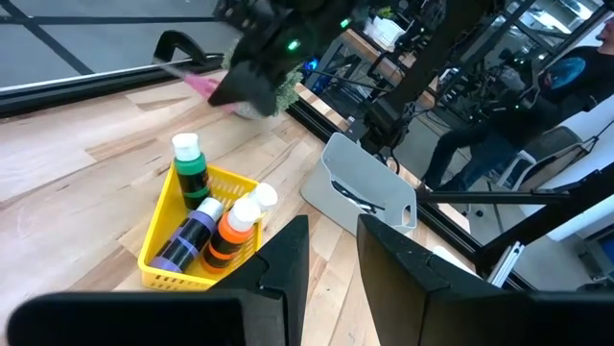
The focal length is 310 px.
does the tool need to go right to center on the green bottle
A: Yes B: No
B: No

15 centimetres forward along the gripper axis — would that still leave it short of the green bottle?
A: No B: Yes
B: Yes

